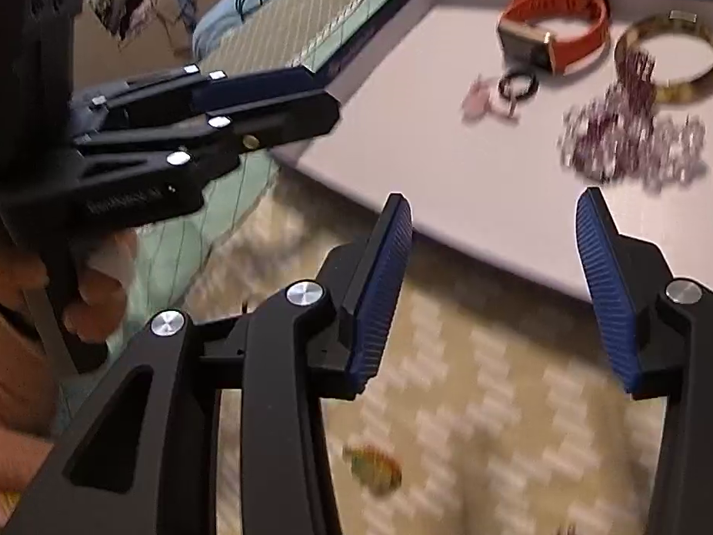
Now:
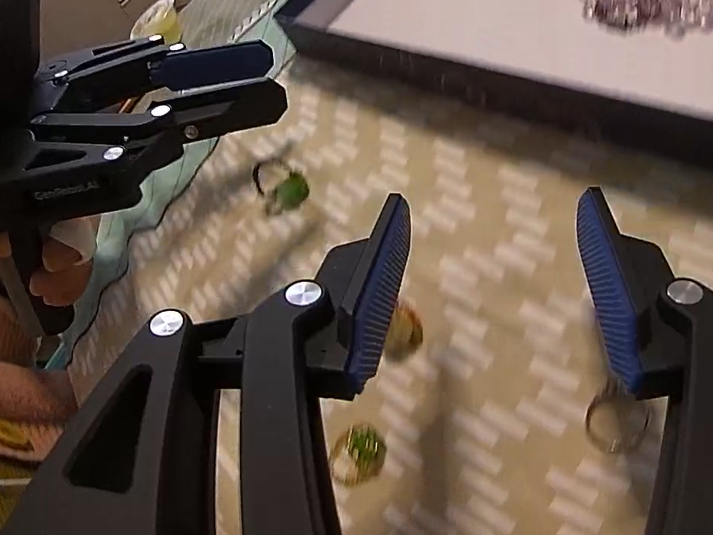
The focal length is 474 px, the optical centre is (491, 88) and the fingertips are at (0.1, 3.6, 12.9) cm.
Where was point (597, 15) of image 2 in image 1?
[574, 165]
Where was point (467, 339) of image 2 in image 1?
[439, 486]
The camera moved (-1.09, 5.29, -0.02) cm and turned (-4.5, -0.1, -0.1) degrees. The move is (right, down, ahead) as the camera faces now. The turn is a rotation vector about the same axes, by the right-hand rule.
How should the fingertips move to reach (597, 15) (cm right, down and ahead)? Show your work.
Same point in image 1: (574, 165)
Lens distortion: small
Corrected for the turn = (574, 165) rotated by (4.5, 0.1, 0.1) degrees = (574, 127)
Shift in y = 127 - 15 = 112 px
Pixels from centre = 127 - 88 = 39 px
Depth = (focal length · move down - pixels from centre · move ahead) / shift = (474 · 5.29 - 39 · (-0.02)) / 112 = (2507.46 - (-0.78)) / 112 = 2508.24 / 112 = 22.4 cm
Right of the camera ≈ 5.2 cm
Down from the camera ≈ -3.5 cm
Offset = (right, down, depth) - fingertips = (5.2, -3.5, 22.4) - (0.1, 3.6, 12.9) = (5.1, -7.1, 9.5) cm
Between the fingers? no
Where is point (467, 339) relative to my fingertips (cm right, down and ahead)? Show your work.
Same point in image 1: (439, 486)
Lens distortion: too large to triangulate
Depth ≈ 13.8 cm
Right of the camera ≈ -0.8 cm
Down from the camera ≈ 8.1 cm
Offset = (right, down, depth) - fingertips = (-0.8, 8.1, 13.8) - (0.1, 3.6, 12.9) = (-0.9, 4.5, 0.9) cm
Between the fingers? no
